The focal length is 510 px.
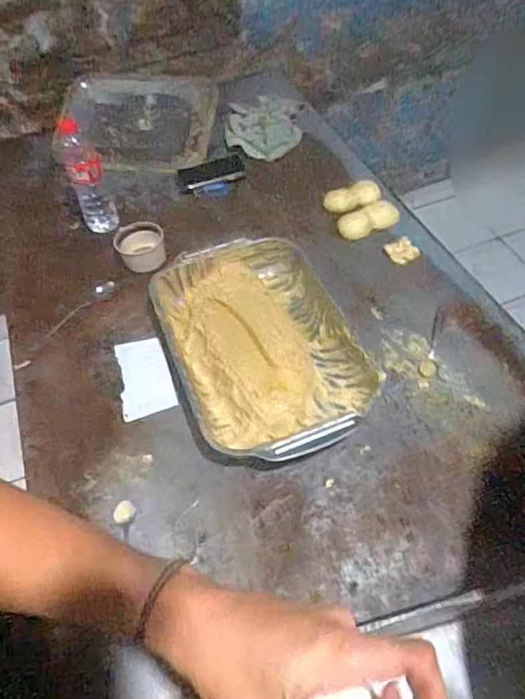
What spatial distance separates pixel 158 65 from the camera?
1466 mm

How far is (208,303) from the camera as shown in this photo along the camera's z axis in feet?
2.913

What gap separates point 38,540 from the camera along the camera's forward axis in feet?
1.062

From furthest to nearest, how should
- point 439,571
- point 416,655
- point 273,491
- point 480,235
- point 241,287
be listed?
1. point 480,235
2. point 241,287
3. point 273,491
4. point 439,571
5. point 416,655

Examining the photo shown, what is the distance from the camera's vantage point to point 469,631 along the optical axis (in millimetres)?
599

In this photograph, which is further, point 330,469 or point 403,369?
point 403,369

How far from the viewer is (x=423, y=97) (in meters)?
1.902

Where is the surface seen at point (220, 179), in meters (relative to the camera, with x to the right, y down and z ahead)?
(-0.095, -0.388, 1.162)

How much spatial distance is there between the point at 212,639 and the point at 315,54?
1.791 meters

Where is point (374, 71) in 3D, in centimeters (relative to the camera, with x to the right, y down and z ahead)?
(38.7, -96.3, 176.9)

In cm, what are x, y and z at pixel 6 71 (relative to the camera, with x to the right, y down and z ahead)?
(-69.8, -76.0, 139.3)

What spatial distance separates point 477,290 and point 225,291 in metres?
0.461

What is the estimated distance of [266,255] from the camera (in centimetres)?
95.3

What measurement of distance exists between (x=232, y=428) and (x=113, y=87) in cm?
100.3

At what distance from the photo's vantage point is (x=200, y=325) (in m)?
0.857

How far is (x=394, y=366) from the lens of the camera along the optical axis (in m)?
0.827

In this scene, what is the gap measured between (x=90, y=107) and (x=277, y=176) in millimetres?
537

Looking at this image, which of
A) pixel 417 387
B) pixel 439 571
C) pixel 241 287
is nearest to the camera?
pixel 439 571

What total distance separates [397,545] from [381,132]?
1714 mm

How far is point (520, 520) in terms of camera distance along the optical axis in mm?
657

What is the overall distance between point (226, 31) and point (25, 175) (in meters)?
0.729

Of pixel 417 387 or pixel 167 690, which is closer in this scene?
pixel 167 690

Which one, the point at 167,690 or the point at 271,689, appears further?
the point at 167,690
